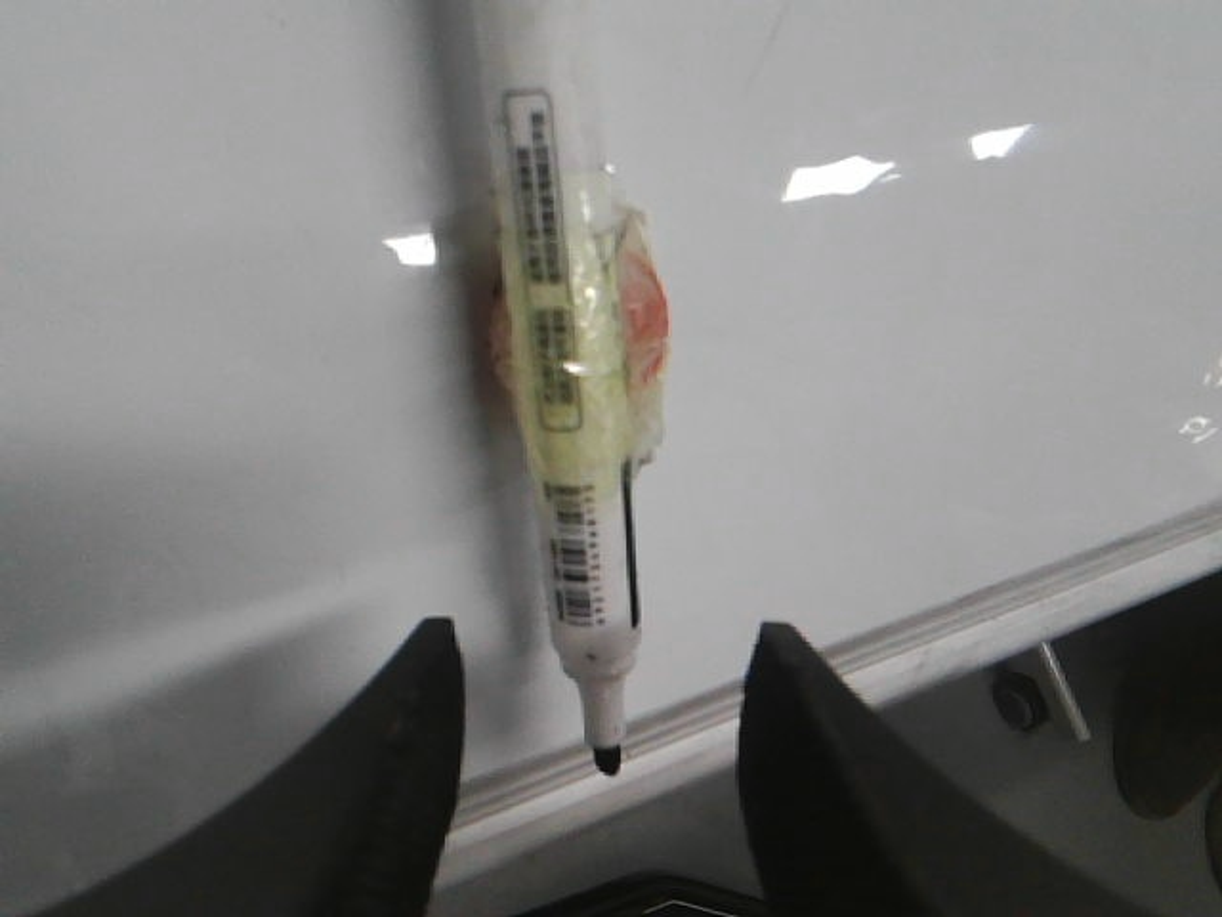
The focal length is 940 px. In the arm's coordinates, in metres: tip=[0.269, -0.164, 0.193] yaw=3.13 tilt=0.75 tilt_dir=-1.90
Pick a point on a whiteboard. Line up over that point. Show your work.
Whiteboard: pixel (948, 373)
Going straight down, the gripper lands at: (495, 709)
Gap right in the picture ≈ 0.087 m
Gap up in the picture ≈ 0.071 m
Picture right, in the arm's axes = (cos(yaw), sin(yaw)) = (cos(3.13), sin(3.13)) = (-1.000, 0.012)
Picture up, in the arm's axes = (-sin(yaw), cos(yaw)) = (-0.012, -1.000)
Move = gap right × picture right + gap up × picture up = 0.087 × (-1.000, 0.012) + 0.071 × (-0.012, -1.000) = (-0.088, -0.070) m
Target = tip + move = (0.269, -0.164) + (-0.088, -0.070) = (0.181, -0.234) m
Distance to move = √((-0.088)² + (-0.070)²) = 0.112 m
Already lined up (within 0.02 m)? 0.112 ≥ 0.02, so no
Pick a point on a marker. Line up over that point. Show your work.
Marker: pixel (562, 211)
Going straight down, the gripper lands at: (495, 709)
Gap right in the picture ≈ -0.010 m (measured in the arm's xy plane; from this camera angle, the point appears right of the landing spot)
Gap up in the picture ≈ 0.062 m
Picture right, in the arm's axes = (cos(yaw), sin(yaw)) = (cos(3.13), sin(3.13)) = (-1.000, 0.012)
Picture up, in the arm's axes = (-sin(yaw), cos(yaw)) = (-0.012, -1.000)
Move = gap right × picture right + gap up × picture up = -0.010 × (-1.000, 0.012) + 0.062 × (-0.012, -1.000) = (0.009, -0.062) m
Target = tip + move = (0.269, -0.164) + (0.009, -0.062) = (0.278, -0.226) m
Distance to move = √(0.009² + (-0.062)²) = 0.063 m
Already lined up (within 0.02 m)? 0.063 ≥ 0.02, so no
